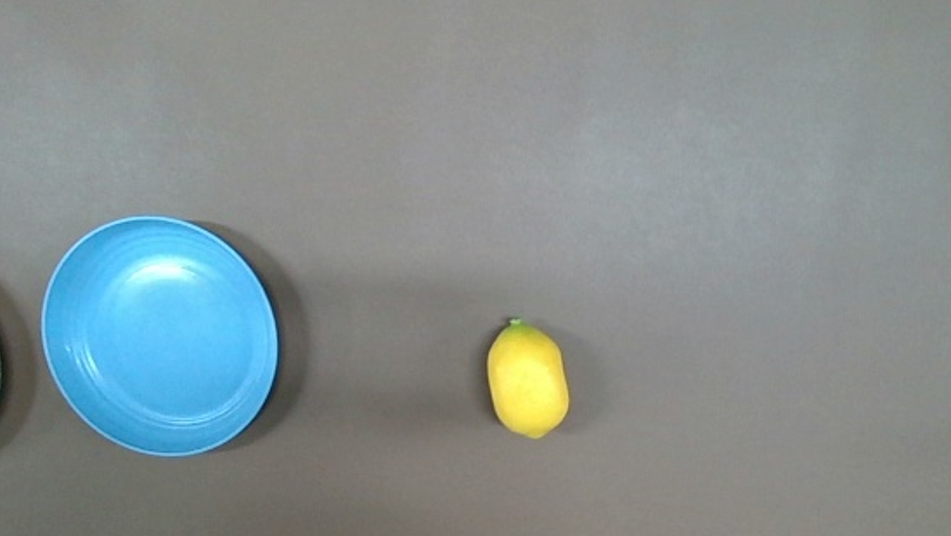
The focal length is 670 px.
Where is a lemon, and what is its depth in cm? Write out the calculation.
Position in the image: (529, 384)
Opposite edges: (516, 320), (538, 438)
Size in the image = √((538 - 516)² + (438 - 320)²) = 120 px
True size ≈ 9.1 cm
Depth = focal length · true size / size in the image = 670 · 9.1 / 120 = 50.8 cm
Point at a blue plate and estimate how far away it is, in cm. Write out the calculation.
Position in the image: (158, 323)
Opposite edges: (160, 217), (160, 455)
Size in the image = 455 - 217 = 238 px
True size ≈ 19.5 cm
Depth = focal length · true size / size in the image = 670 · 19.5 / 238 = 54.9 cm
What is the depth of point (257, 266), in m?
0.548
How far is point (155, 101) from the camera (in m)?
0.531
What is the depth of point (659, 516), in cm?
56.2
